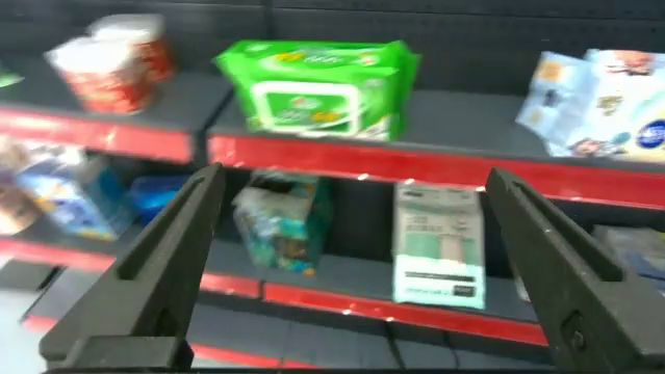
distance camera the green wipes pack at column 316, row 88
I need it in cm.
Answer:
36.0 cm.
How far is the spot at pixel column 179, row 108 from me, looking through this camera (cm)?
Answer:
46.6 cm.
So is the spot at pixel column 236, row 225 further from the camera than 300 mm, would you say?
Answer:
Yes.
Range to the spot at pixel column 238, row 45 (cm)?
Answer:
39.5 cm.
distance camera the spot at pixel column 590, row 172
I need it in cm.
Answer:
38.0 cm.
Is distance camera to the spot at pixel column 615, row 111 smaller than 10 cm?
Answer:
No.
